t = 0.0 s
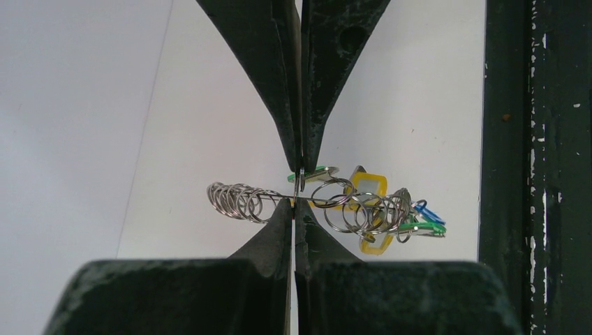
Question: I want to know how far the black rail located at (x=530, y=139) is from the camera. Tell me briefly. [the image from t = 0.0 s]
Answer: Roughly 0.278 m.

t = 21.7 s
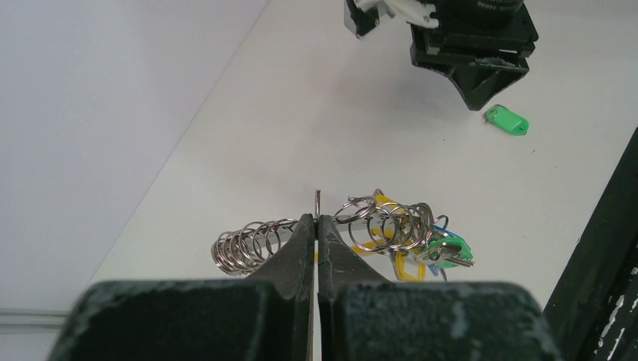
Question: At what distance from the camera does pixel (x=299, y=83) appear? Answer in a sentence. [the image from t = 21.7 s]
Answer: It's 0.579 m away.

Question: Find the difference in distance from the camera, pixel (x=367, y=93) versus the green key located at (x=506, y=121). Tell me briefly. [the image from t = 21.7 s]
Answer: Something like 0.127 m.

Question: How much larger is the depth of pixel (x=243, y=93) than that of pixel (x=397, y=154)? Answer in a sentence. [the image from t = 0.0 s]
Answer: My estimate is 0.187 m.

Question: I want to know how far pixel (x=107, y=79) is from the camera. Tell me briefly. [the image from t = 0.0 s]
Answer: 0.656 m or so.

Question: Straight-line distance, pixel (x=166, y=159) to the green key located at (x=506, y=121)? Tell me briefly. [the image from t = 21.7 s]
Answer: Just about 0.651 m.

